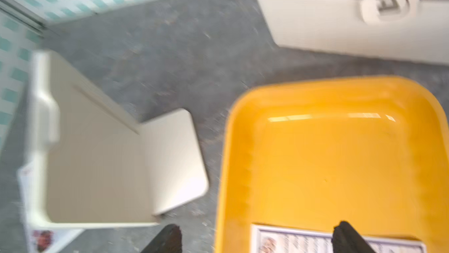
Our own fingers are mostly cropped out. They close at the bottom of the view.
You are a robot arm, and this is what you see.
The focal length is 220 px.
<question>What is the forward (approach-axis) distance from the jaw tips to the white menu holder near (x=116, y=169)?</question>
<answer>About 0.170m.</answer>
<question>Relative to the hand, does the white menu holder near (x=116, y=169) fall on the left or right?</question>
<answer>Left.</answer>
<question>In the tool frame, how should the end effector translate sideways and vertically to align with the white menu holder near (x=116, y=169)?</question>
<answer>Left by 0.187m and down by 0.104m.</answer>
